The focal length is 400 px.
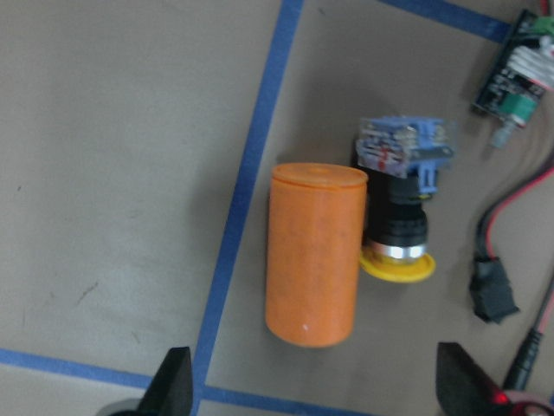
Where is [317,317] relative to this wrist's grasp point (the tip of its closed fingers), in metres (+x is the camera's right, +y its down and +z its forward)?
(0.005, -0.006, 0.029)

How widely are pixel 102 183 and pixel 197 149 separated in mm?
51

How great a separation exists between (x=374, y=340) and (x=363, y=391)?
0.037 metres

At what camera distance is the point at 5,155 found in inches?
7.69

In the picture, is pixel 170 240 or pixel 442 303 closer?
pixel 170 240

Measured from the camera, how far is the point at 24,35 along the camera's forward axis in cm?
18.2

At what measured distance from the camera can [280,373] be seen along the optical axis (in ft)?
0.802

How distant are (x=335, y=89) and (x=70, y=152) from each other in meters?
0.136

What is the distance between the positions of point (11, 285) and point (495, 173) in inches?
10.66

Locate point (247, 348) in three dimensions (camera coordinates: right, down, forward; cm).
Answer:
(-2.0, 8.4, 23.8)

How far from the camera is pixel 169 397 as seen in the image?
0.116m

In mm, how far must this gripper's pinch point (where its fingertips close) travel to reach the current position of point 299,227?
53

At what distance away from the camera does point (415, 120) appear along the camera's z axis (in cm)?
17.7

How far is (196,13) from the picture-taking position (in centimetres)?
18.7

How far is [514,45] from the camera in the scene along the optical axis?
195mm

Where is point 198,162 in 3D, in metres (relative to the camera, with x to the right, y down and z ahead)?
(-0.042, -0.023, 0.205)

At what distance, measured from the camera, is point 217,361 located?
23.8cm

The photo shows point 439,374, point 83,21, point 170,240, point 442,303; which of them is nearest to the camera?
point 439,374

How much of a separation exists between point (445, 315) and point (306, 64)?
0.554 ft

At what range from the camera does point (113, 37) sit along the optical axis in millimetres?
186

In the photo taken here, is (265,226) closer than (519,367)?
Yes

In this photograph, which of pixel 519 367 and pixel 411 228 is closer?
pixel 411 228

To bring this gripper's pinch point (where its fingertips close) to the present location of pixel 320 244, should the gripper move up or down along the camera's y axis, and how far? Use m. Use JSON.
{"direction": "up", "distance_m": 0.042}

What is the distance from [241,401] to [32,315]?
0.131 meters

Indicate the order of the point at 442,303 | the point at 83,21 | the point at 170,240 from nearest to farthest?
the point at 83,21, the point at 170,240, the point at 442,303

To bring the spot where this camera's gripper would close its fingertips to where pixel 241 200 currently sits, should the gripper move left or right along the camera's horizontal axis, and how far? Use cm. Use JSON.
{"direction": "left", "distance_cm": 3.3}

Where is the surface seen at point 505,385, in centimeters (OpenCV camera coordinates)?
(14.6, 11.6, 26.0)
